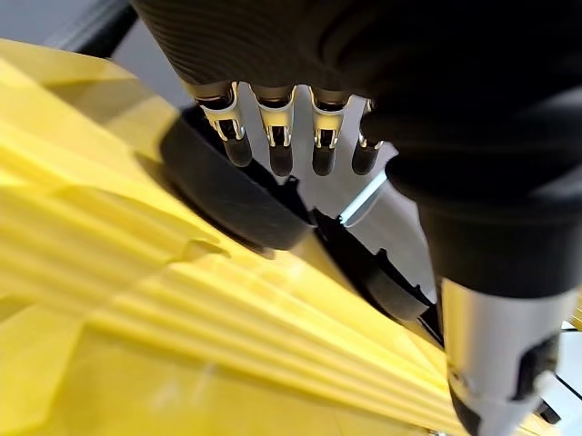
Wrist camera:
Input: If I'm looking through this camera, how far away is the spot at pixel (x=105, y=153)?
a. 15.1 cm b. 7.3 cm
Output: a
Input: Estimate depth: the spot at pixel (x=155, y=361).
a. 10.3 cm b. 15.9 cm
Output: b
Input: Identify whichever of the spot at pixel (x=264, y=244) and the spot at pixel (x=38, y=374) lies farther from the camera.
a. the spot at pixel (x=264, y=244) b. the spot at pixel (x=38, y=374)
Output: a
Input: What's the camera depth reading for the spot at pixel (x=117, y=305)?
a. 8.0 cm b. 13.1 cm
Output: b
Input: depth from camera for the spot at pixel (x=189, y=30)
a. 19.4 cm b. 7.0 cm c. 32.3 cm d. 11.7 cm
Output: b
